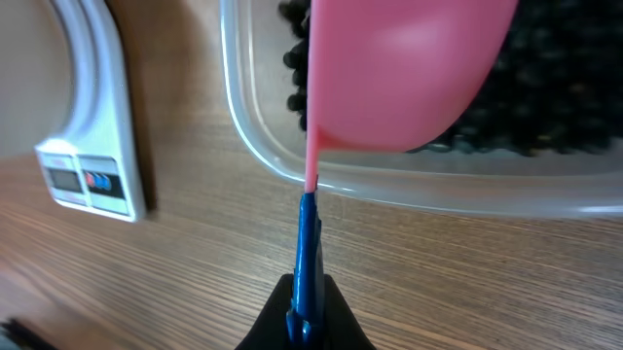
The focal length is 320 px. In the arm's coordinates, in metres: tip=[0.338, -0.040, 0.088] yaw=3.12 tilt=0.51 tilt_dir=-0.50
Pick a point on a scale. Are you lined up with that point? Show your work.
Scale: pixel (88, 155)
Spot straight below the gripper: (387, 203)
Gap right in the picture ≈ -0.273 m
Gap up in the picture ≈ 0.012 m
Picture right, in the arm's axes = (cos(yaw), sin(yaw)) = (cos(3.12), sin(3.12)) = (-1.000, 0.022)
Picture up, in the arm's axes = (-sin(yaw), cos(yaw)) = (-0.022, -1.000)
Move = gap right · picture right + gap up · picture up = -0.273 · (-1.000, 0.022) + 0.012 · (-0.022, -1.000) = (0.273, -0.018) m
Target = tip + move = (0.338, -0.040) + (0.273, -0.018) = (0.611, -0.058) m
Distance to move = √(0.273² + (-0.018)²) = 0.274 m
Lined up (within 0.02 m)? 0.274 ≥ 0.02, so no
